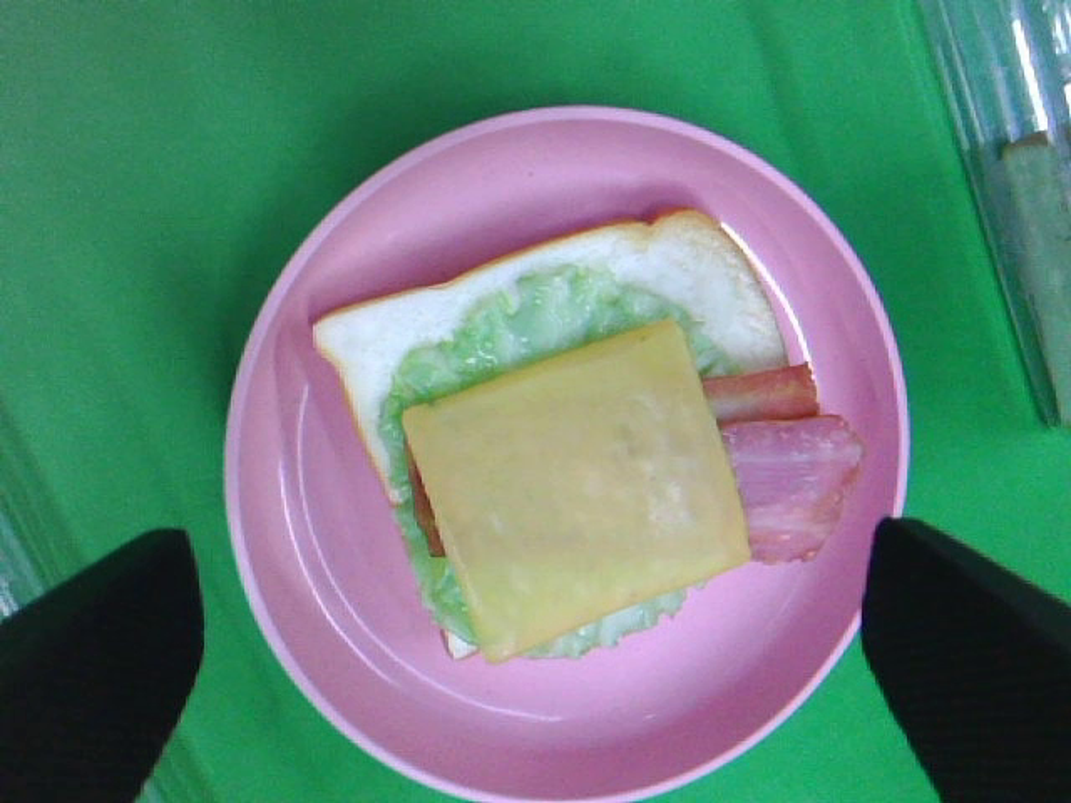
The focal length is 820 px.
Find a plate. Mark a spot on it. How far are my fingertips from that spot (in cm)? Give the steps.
Where the fingertips would meet: at (531, 581), depth ≈ 12.1 cm
Plate: at (630, 720), depth ≈ 27.5 cm
Ahead = object depth − fingertip depth = 27.5 − 12.1 = 15.4 cm
Right of the fingertips ≈ 3.2 cm
Down from the fingertips ≈ 8.6 cm
Straight-line distance = √(ahead² + right² + down²) = √(15.4² + 3.2² + 8.6²) = 17.9 cm
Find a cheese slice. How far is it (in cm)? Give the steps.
Location: (578, 475)
Edge pixels: (443, 538), (720, 439)
Size in the image = √((720 − 443)² + (538 − 439)²) = 294 px
True size ≈ 8.8 cm
Distance = focal length × true size ÷ size in the image = 820 × 8.8 ÷ 294 = 24.5 cm
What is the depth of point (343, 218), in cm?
22.0
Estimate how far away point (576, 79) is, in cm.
26.2
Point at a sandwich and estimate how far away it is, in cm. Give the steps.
Location: (578, 410)
Edge pixels: (396, 510), (783, 347)
Size in the image = √((783 − 396)² + (510 − 347)²) = 420 px
True size ≈ 13.0 cm
Distance = focal length × true size ÷ size in the image = 820 × 13.0 ÷ 420 = 25.4 cm
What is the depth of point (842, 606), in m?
0.275
